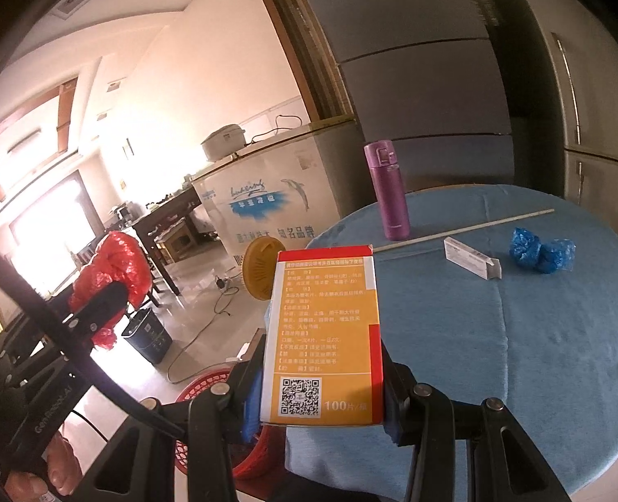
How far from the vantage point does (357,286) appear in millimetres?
104

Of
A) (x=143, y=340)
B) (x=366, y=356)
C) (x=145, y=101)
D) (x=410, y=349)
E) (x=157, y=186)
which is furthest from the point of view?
(x=157, y=186)

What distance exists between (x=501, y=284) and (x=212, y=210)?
1721mm

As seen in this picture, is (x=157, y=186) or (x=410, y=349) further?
(x=157, y=186)

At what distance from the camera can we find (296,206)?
1.308 m

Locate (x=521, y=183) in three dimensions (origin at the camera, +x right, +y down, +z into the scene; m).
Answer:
(0.767, -0.272, 0.650)

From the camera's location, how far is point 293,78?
1.504m

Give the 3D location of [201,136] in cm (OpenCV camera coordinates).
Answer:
(-110.2, -119.4, 223.9)

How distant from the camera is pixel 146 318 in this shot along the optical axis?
1.353 metres

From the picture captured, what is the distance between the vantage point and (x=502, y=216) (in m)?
0.477

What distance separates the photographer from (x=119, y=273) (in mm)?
128

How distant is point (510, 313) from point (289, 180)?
1.126 meters

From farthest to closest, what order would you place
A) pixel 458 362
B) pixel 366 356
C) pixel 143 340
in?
pixel 143 340
pixel 458 362
pixel 366 356

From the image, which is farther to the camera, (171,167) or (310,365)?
(171,167)

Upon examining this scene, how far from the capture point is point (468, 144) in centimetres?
67.3

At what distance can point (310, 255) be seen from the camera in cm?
11.7

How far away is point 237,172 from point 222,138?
28.3 centimetres

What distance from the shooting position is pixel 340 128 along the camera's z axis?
4.015 feet

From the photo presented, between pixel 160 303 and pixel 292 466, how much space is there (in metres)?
2.440

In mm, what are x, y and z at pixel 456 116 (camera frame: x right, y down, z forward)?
(476, -458, 641)

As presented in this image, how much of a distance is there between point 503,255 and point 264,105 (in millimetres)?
1925

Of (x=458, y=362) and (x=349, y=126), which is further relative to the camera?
(x=349, y=126)

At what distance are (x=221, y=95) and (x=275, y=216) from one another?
1.410 metres
